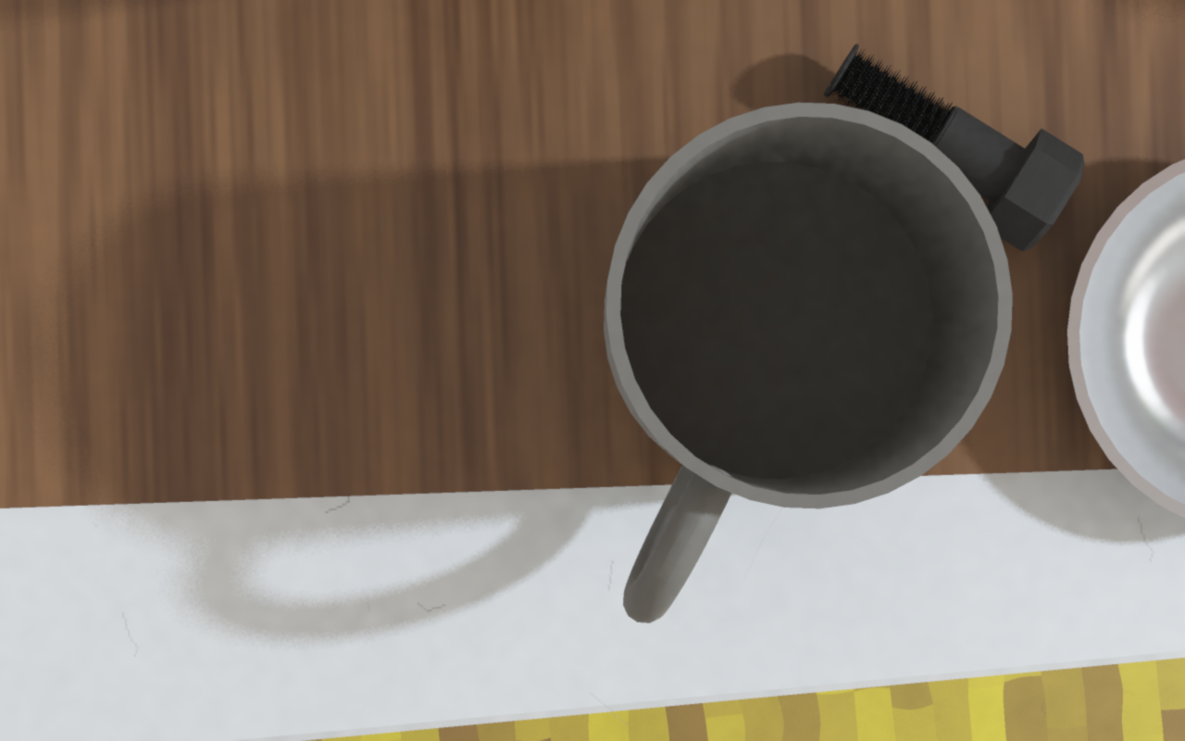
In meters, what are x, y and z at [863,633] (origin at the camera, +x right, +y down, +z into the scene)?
(0.069, 0.067, 0.609)

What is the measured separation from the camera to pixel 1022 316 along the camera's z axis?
61.0 cm

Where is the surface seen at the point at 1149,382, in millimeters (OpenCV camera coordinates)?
(141, 3, 605)

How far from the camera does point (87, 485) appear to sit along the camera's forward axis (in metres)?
0.609

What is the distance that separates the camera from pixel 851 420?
606mm

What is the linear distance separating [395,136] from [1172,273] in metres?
0.201

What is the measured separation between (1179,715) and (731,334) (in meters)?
0.861

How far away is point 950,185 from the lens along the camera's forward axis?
1.682 feet

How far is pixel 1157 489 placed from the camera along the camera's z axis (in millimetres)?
586

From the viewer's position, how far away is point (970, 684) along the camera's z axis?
4.539 ft

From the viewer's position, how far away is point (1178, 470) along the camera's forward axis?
0.598 metres

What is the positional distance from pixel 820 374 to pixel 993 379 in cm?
10.2

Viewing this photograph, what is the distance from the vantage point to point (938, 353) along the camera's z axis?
589 millimetres

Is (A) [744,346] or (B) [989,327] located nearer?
(B) [989,327]

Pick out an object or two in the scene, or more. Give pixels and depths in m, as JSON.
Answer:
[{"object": "mug", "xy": [800, 320], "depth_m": 0.606}]

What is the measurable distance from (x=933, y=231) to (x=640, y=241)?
7.9cm
